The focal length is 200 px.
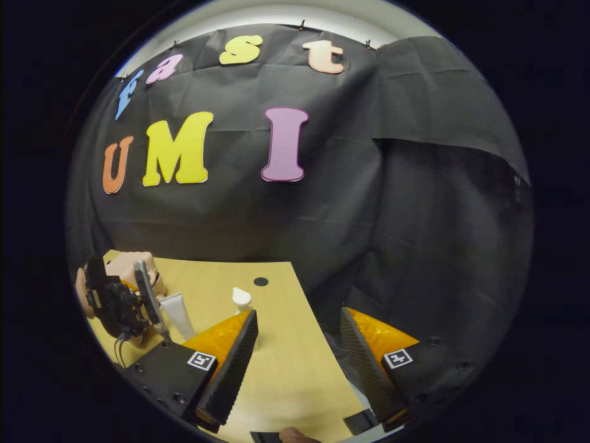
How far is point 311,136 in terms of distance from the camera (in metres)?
0.66

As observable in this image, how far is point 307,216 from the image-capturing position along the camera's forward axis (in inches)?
29.79

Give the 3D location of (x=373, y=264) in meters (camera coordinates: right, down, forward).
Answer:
(0.356, 0.220, 0.812)

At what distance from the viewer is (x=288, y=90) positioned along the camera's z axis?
592mm

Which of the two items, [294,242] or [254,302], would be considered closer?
[254,302]

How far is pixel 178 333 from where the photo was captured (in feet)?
1.17

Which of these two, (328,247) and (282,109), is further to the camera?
(328,247)

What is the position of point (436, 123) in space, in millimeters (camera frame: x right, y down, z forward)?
(473, -379, 440)

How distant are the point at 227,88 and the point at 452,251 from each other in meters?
1.05

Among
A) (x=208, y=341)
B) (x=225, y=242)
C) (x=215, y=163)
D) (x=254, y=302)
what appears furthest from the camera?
(x=225, y=242)

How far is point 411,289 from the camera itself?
0.61 meters

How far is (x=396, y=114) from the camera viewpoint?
1.923 ft

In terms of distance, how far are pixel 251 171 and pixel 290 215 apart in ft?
0.79

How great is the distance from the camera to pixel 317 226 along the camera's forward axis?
776mm

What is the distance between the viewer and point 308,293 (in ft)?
2.85

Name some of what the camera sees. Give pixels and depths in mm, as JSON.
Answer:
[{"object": "table", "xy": [286, 369], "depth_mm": 305}, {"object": "pump bottle", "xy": [241, 299], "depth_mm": 314}]

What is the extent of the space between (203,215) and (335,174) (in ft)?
1.78

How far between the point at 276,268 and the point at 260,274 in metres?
0.07
